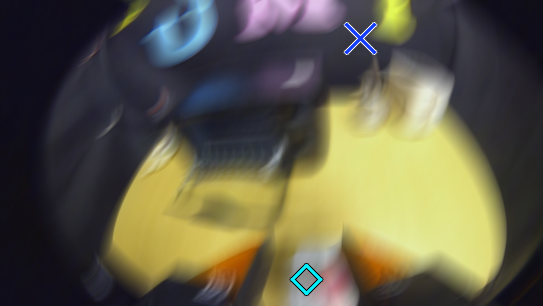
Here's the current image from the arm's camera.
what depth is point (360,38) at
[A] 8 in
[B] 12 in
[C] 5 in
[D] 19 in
[D]
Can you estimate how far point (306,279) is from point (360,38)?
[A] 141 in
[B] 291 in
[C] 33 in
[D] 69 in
[C]
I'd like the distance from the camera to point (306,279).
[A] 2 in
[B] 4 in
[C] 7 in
[C]
